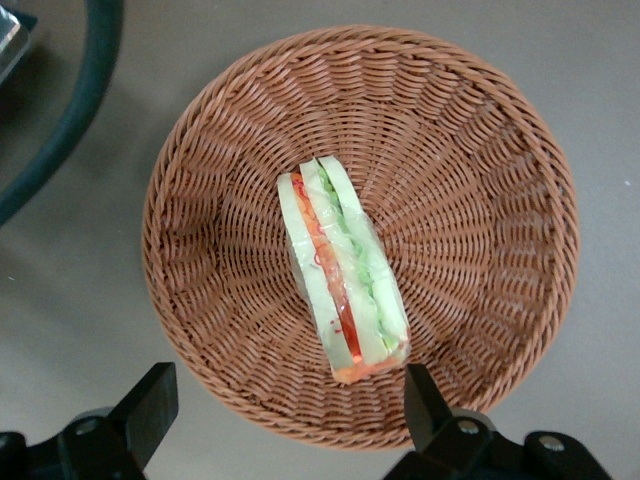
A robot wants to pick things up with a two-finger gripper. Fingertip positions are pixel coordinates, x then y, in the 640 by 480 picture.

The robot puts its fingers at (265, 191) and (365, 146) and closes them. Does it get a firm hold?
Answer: No

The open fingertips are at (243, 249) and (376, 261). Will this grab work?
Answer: No

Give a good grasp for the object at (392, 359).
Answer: [[280, 283], [423, 299]]

